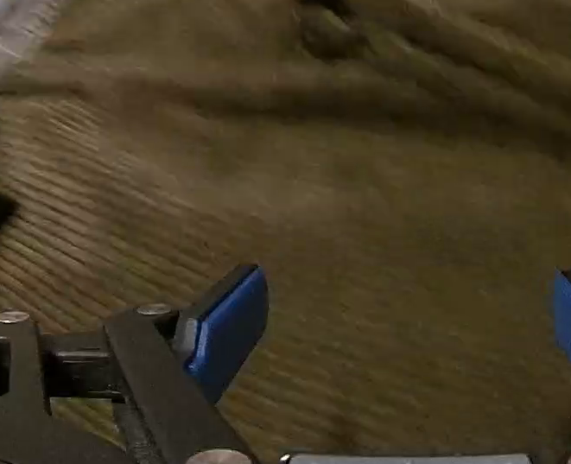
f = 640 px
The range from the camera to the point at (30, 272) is 31cm.
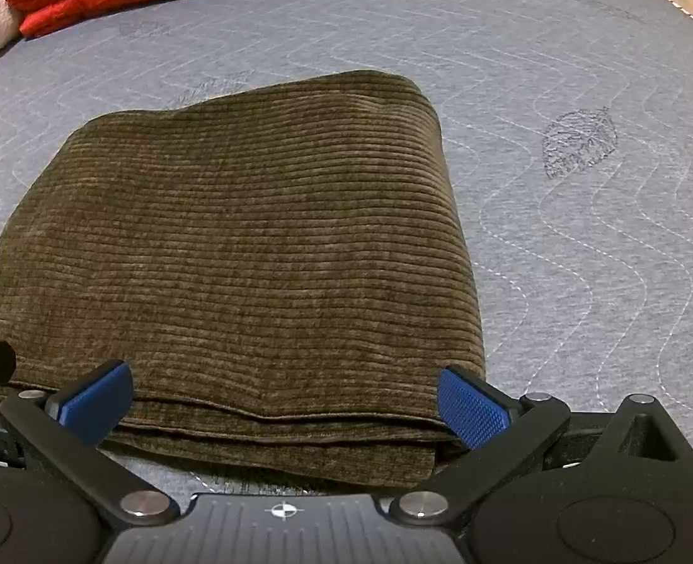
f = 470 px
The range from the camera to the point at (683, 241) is 31cm.
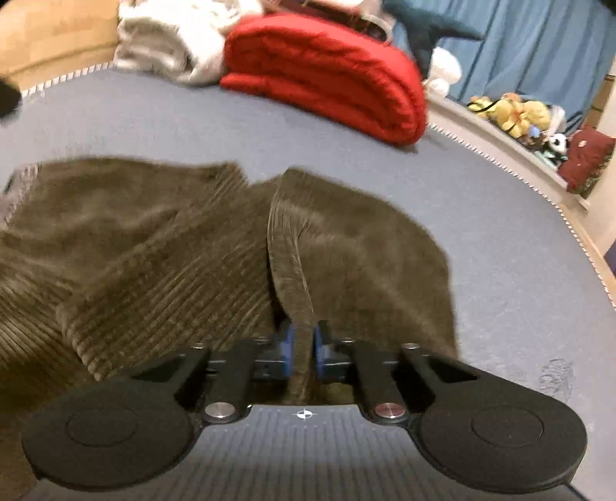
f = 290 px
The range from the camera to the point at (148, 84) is 66cm.
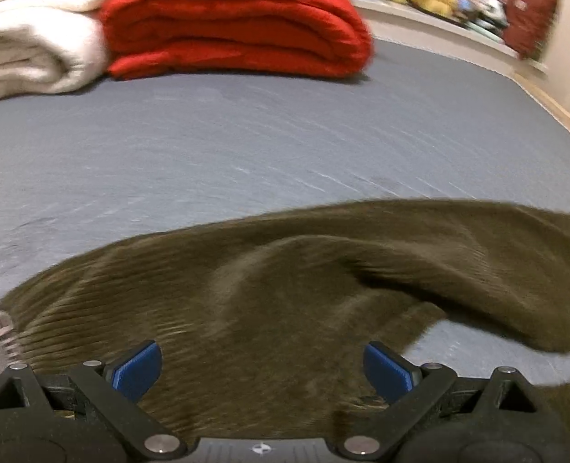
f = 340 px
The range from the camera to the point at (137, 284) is 27cm.
